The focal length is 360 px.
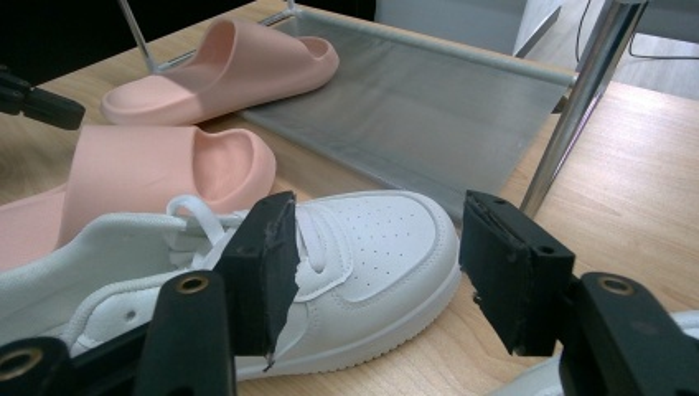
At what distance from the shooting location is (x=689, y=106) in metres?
0.365

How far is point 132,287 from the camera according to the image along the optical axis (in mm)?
133

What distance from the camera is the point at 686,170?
0.998 feet

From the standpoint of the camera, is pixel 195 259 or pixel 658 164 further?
pixel 658 164

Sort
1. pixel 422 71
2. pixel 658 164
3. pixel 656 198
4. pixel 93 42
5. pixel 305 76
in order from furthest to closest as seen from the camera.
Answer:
pixel 93 42 → pixel 422 71 → pixel 305 76 → pixel 658 164 → pixel 656 198

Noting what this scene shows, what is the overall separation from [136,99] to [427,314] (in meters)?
0.346

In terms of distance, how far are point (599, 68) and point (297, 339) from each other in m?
0.187

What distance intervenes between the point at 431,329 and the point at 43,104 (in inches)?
14.73

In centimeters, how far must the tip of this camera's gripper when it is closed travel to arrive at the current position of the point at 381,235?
8.8

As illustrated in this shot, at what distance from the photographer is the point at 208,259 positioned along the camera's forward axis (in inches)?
5.57

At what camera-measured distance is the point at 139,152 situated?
0.811 ft

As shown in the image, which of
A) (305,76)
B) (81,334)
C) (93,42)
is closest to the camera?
(81,334)

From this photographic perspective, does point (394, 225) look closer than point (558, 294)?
No

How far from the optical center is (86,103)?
1.431 ft

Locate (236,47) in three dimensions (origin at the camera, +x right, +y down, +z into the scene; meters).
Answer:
(-0.113, -0.151, 0.359)

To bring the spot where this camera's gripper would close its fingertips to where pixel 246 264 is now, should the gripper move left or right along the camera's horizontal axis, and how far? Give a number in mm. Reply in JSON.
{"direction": "left", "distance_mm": 29}

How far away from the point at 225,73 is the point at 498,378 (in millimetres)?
353

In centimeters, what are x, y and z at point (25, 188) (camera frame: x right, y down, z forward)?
(-30.2, -0.8, 33.2)

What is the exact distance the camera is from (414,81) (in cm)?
42.4

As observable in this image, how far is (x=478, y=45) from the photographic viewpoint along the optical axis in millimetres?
1689

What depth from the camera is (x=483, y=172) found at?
12.31 inches

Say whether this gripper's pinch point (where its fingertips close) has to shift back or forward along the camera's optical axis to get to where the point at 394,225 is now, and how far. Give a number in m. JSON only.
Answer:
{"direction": "forward", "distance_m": 0.092}

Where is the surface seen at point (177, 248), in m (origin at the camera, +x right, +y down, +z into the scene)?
(-0.090, 0.027, 0.187)

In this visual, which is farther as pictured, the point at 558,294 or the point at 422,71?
the point at 422,71

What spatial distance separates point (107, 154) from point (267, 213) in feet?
0.667

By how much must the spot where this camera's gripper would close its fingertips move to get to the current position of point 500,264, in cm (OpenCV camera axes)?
(2.6, 0.9, -3.1)

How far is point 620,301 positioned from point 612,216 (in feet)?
0.866
